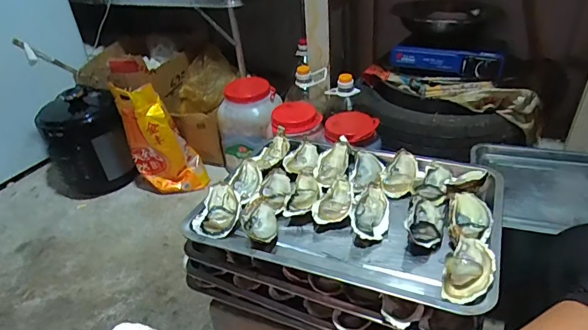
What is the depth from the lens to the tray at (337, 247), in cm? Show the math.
Opposite edges: (183, 235), (502, 199)
True size parallel to the image plane: about 45.3 cm
Apparent size = sqrt((502 - 183)^2 + (235 - 199)^2) = 321 px
Focal length: about 420 px
Distance from the camera = focal length * true size / apparent size = 420 * 45.3 / 321 = 59.3 cm
